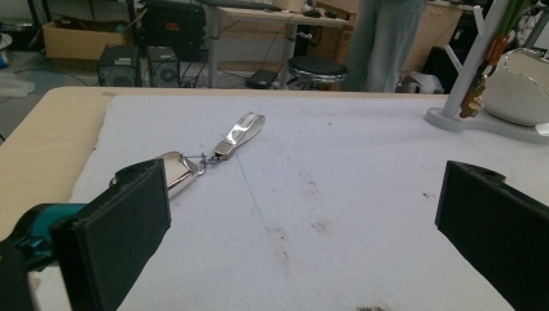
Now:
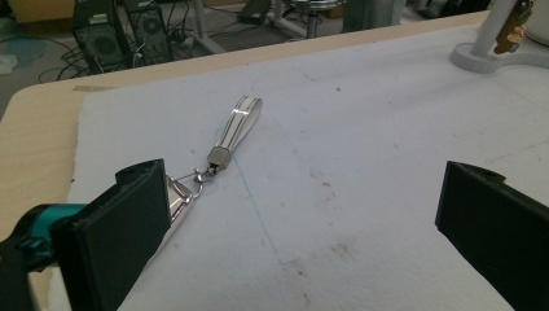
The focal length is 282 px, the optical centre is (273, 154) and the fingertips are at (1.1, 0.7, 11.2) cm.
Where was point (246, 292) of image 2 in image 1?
[234, 244]
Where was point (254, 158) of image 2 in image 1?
[252, 157]
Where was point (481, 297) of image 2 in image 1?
[436, 275]
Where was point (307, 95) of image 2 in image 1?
[303, 123]
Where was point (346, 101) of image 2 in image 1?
[335, 132]
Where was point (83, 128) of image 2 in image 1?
[109, 117]
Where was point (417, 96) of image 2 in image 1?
[395, 137]
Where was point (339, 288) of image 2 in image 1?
[315, 252]
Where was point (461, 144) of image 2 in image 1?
[428, 173]
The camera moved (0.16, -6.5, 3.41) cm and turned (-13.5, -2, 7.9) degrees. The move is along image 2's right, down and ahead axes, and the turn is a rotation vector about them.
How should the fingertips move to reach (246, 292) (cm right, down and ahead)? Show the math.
Match in image 1: (234, 244)
Lens distortion: small
Without the rotation = (234, 244) rotated by (13.5, 2, -7.9) degrees = (253, 178)
Parallax in y = 178 − 292 = -114 px
Pixels from centre = 178 − 154 = 24 px
Depth = (focal length × move down − pixels from centre × move ahead) / parallax = (282 × (-6.5) − 24 × 3.41) / (-114) = (-1833 − 81.84) / (-114) = -1914.84 / (-114) = 16.8 cm
Right of the camera = (x − centre x) × depth / focal length = (246 − 273) × 16.8 / 282 = -1.6 cm
Down from the camera = (y − centre y) × depth / focal length = (292 − 154) × 16.8 / 282 = 8.2 cm
Offset = (right, down, depth) − fingertips = (-1.6, 8.2, 16.8) − (1.1, 0.7, 11.2) = (-2.7, 7.5, 5.6) cm
Would the fingertips close on that exact spot? no
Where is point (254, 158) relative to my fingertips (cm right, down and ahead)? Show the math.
Match in image 1: (252, 157)
Lens distortion: small
Without the rotation = (252, 157) rotated by (13.5, 2, -7.9) degrees = (257, 92)
Parallax in y = 92 − 158 = -66 px
Pixels from centre = 92 − 154 = -62 px
Depth = (focal length × move down − pixels from centre × move ahead) / parallax = (282 × (-6.5) − (-62) × 3.41) / (-66) = (-1833 − (-211.42)) / (-66) = -1621.58 / (-66) = 24.6 cm
Right of the camera = (x − centre x) × depth / focal length = (254 − 273) × 24.6 / 282 = -1.7 cm
Down from the camera = (y − centre y) × depth / focal length = (158 − 154) × 24.6 / 282 = 0.3 cm
Offset = (right, down, depth) − fingertips = (-1.7, 0.3, 24.6) − (1.1, 0.7, 11.2) = (-2.8, -0.4, 13.4) cm
Would the fingertips close on that exact spot? no
